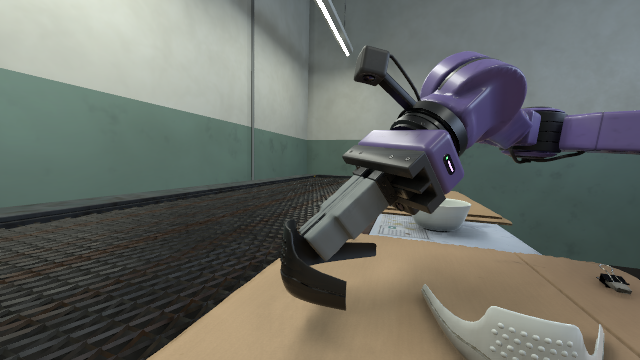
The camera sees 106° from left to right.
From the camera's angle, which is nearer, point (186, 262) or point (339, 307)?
point (339, 307)

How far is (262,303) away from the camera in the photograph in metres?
0.202

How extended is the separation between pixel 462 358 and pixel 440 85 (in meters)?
0.223

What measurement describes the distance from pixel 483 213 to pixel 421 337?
51.0 centimetres

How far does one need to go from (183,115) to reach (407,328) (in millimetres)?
1341

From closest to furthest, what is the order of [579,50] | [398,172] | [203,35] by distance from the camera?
[398,172]
[203,35]
[579,50]

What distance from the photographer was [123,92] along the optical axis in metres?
0.950

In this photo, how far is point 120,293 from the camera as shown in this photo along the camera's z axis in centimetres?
26.0

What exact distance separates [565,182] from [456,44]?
1486 mm

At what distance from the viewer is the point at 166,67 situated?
3.651 feet

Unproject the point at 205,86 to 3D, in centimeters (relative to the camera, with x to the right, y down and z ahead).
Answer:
(-62.9, -51.3, 133.1)

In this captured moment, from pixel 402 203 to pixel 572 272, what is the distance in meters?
0.236

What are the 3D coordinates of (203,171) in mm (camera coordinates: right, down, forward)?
(-646, -47, 1343)

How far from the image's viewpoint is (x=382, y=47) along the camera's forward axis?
239.9 centimetres

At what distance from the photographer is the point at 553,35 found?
6.436 ft

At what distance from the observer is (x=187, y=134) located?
123.4 centimetres

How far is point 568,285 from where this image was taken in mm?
245

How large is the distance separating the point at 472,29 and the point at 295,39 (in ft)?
5.237

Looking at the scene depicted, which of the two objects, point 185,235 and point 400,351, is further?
point 185,235

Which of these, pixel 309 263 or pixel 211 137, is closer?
pixel 309 263

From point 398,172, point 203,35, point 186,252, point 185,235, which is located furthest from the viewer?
point 203,35

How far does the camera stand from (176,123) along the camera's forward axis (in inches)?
46.15

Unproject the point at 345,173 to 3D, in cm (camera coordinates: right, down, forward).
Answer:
(27.4, -7.0, 260.4)
